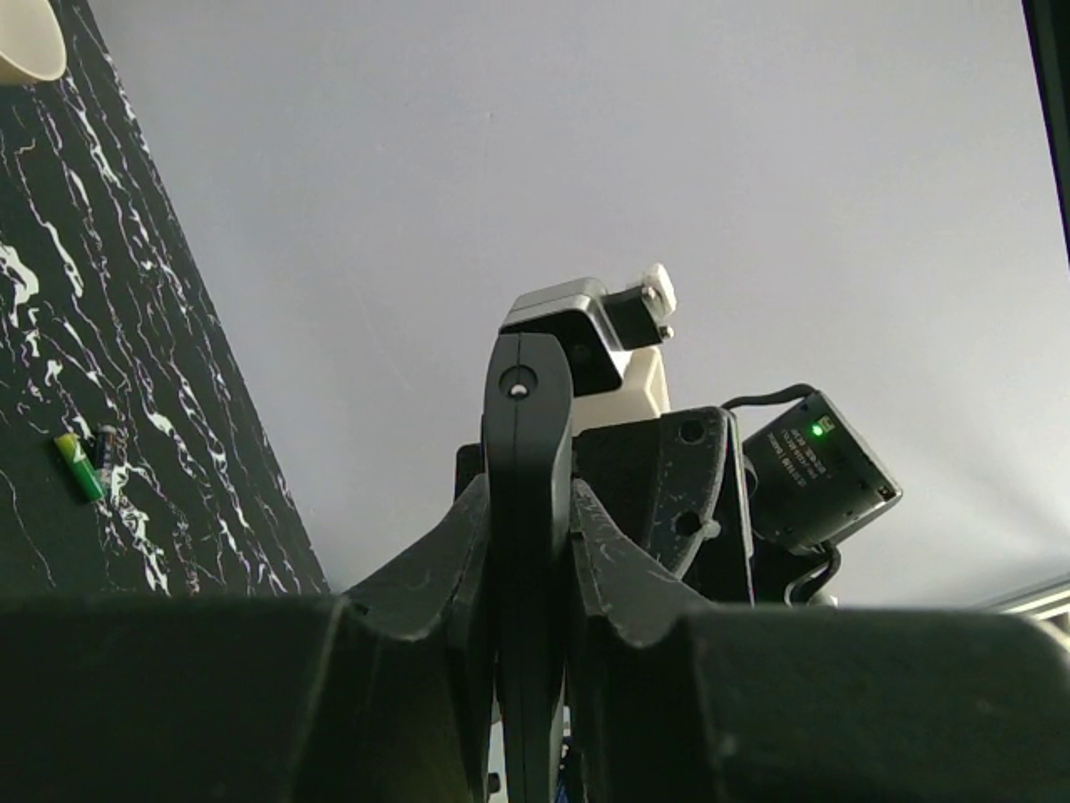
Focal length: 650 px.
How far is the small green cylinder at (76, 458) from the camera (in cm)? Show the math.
Real size ~ 4.2 cm
Edge pixels: (63, 435), (99, 498)
Size in the image = sqrt((99 - 63)**2 + (498 - 435)**2) = 73 px
Distance = focal length * real size / size in the image = 650 * 4.2 / 73 = 37.4 cm
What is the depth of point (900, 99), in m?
0.724
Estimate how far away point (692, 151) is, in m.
0.725
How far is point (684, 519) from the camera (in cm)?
19.8
